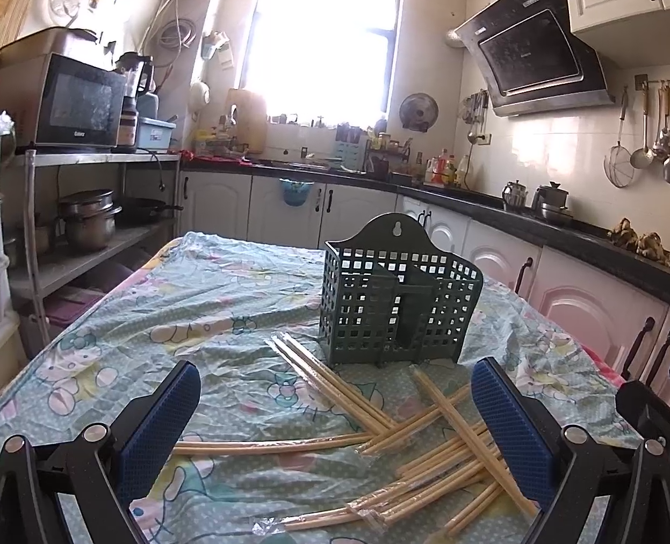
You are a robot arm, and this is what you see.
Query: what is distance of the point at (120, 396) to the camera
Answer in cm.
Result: 23.7 cm
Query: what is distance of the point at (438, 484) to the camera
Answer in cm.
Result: 19.7 cm
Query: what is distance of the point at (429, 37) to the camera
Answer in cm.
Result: 206.9 cm
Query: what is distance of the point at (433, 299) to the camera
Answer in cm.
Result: 35.5 cm
